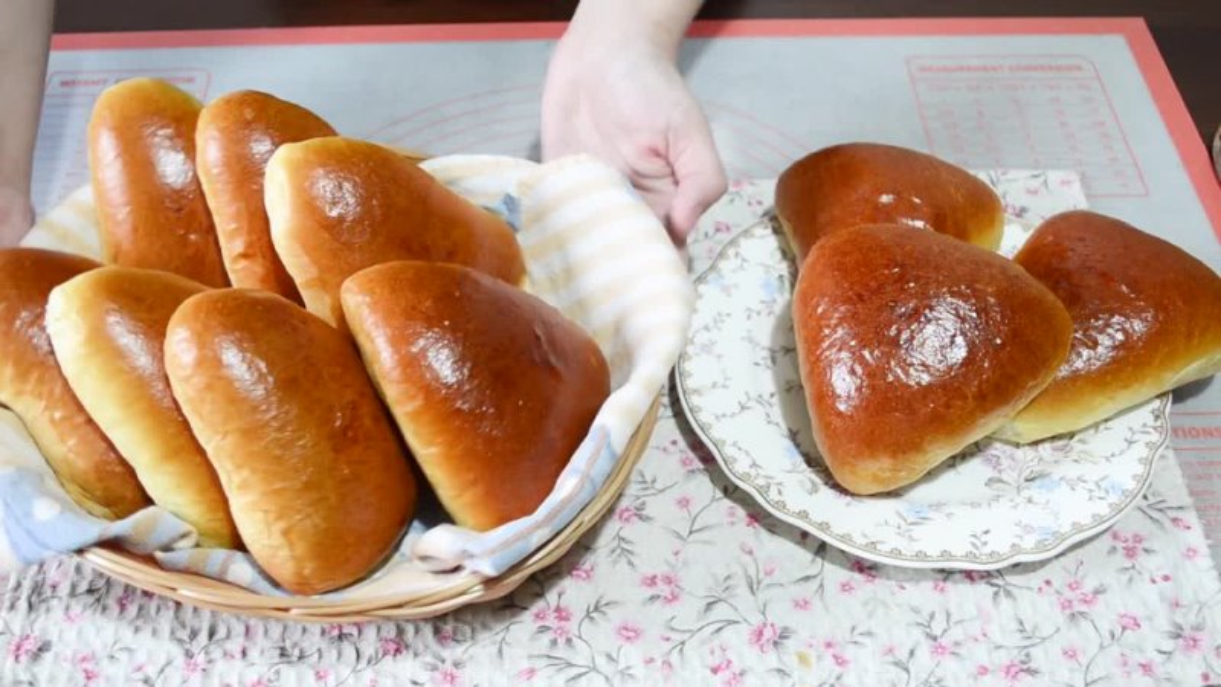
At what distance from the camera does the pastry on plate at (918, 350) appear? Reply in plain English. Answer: Roughly 22.8 inches.
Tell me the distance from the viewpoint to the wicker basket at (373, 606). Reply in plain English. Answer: It's 20.5 inches away.
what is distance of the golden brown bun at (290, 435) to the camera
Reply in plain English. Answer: Roughly 20.0 inches.
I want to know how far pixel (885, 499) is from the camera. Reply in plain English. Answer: 23.6 inches.
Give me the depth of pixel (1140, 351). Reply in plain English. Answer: About 23.6 inches.
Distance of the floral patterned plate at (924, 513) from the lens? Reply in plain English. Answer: The camera is 23.4 inches from the floral patterned plate at (924, 513).
